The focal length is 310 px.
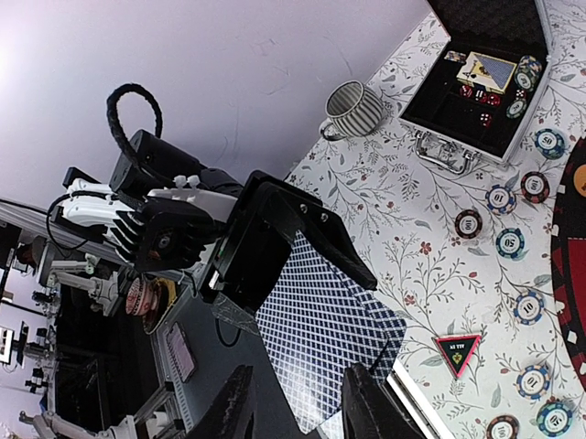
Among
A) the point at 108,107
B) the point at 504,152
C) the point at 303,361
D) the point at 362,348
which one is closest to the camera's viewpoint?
the point at 362,348

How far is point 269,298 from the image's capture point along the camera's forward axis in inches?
6.79

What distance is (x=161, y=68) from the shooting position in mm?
509

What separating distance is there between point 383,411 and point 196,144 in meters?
0.645

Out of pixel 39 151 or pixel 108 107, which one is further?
pixel 39 151

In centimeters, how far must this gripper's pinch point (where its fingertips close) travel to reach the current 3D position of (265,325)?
7.4

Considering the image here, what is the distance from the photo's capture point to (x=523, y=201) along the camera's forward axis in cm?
33.8

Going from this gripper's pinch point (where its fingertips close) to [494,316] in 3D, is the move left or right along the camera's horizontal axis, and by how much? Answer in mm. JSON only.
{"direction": "right", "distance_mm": 246}

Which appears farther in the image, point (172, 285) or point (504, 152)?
point (172, 285)

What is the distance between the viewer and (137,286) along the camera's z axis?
84.9 cm

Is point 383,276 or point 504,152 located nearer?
point 504,152

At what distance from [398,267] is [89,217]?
448mm

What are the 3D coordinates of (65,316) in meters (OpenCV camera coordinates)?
(-2.655, 1.146, 2.817)

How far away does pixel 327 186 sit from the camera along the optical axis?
1.956 feet

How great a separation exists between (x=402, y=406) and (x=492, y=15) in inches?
23.24

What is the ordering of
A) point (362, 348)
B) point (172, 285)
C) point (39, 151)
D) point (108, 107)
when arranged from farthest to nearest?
1. point (172, 285)
2. point (39, 151)
3. point (108, 107)
4. point (362, 348)

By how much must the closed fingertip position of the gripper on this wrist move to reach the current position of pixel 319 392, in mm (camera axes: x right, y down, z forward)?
(9, 19, 21)

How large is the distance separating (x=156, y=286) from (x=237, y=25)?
771 mm

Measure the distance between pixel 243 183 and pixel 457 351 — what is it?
57.2cm

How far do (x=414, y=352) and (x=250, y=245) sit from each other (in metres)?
0.305

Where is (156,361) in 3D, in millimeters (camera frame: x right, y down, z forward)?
(-415, 431, 805)

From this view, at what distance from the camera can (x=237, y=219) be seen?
0.203 m

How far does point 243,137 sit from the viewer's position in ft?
2.171

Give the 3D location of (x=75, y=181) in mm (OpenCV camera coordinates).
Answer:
(-324, -54, 382)

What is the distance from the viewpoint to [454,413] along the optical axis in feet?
0.987

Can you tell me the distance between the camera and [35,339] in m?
2.545

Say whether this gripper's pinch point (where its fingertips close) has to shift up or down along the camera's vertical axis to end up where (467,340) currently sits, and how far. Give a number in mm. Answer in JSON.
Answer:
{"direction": "down", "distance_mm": 101}
